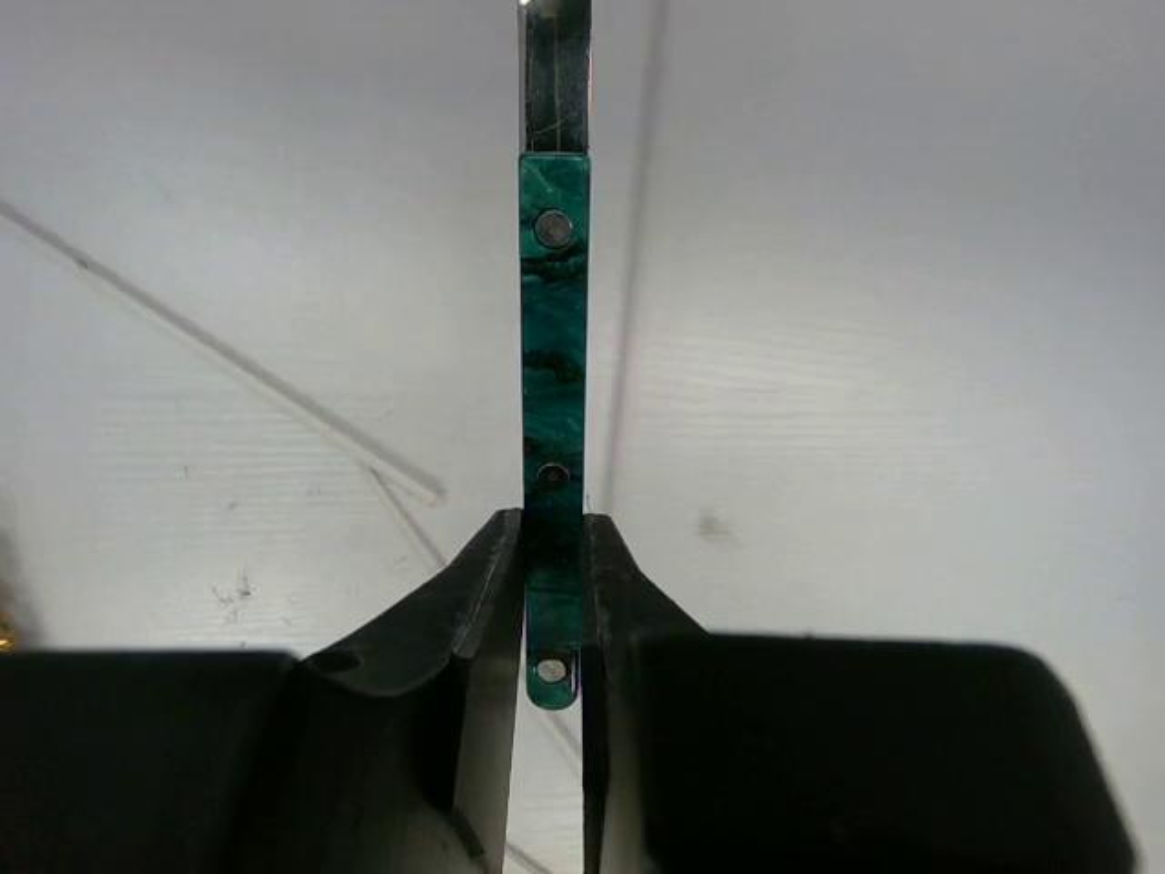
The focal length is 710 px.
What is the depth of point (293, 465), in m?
0.272
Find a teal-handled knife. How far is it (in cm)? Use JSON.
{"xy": [552, 569], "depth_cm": 13.9}
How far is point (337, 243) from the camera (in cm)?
26.3
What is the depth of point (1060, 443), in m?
0.356
